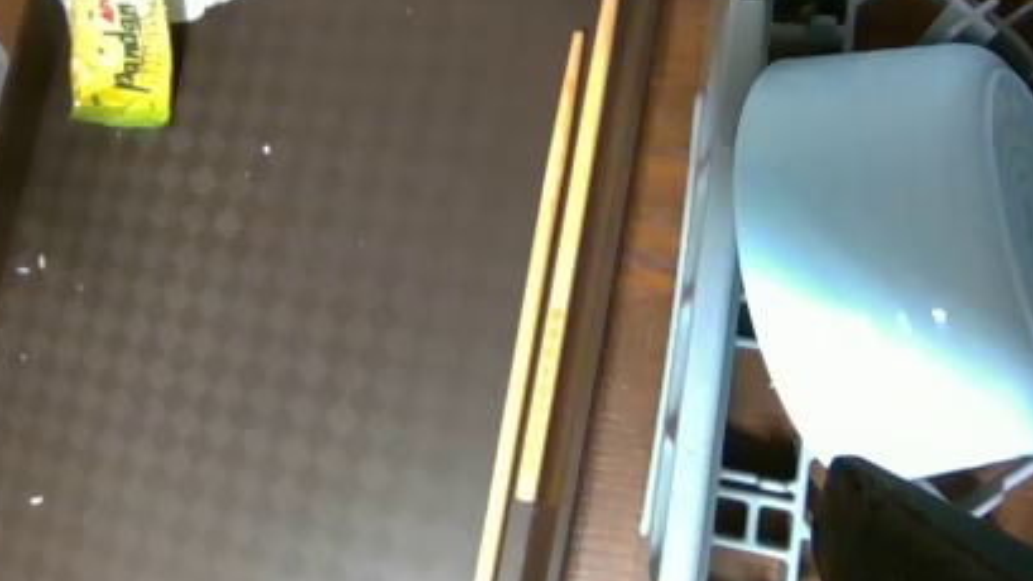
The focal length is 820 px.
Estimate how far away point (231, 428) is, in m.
0.349
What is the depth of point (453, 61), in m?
0.346
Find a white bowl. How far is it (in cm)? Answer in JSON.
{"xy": [920, 289], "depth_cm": 17.2}
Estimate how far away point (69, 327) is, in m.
0.384
